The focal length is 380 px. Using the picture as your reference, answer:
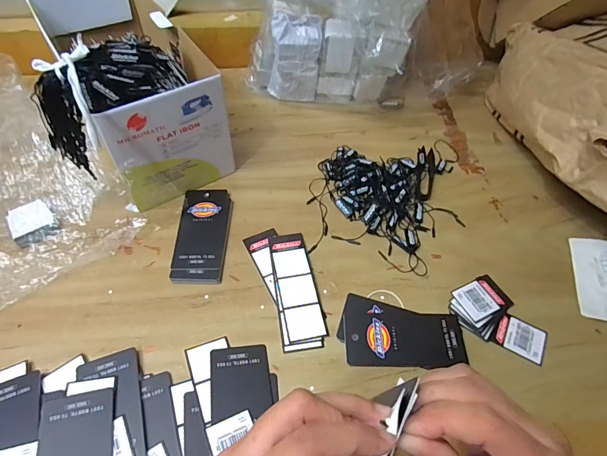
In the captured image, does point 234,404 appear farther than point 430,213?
No

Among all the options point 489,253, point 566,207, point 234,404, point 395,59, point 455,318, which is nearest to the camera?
point 234,404

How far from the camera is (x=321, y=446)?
0.490 feet

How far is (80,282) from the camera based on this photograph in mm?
380

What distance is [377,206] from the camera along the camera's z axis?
44.4cm

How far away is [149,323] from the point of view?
14.07 inches

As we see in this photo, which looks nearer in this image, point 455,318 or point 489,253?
point 455,318

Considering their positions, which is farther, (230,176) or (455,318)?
(230,176)

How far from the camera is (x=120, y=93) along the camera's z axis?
33.6 cm

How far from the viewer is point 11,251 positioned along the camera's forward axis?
1.279ft

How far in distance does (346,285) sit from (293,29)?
0.332 meters

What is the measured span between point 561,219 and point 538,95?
147 millimetres

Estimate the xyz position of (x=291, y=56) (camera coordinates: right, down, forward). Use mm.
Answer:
(-16, -229, 508)

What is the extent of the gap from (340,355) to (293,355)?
0.043 metres

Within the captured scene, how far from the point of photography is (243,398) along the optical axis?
31.4 cm

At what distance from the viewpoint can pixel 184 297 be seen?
374mm

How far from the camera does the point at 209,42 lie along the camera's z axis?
1.926 ft

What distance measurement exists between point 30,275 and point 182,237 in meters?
0.153

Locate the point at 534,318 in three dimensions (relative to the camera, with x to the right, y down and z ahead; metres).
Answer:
(0.225, 0.088, 0.371)

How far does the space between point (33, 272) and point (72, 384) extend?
0.141 metres

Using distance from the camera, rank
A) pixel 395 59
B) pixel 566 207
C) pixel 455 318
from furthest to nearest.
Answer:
pixel 395 59 → pixel 566 207 → pixel 455 318

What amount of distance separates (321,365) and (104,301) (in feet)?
0.715

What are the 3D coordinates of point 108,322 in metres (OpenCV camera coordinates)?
(-0.182, 0.089, 0.355)
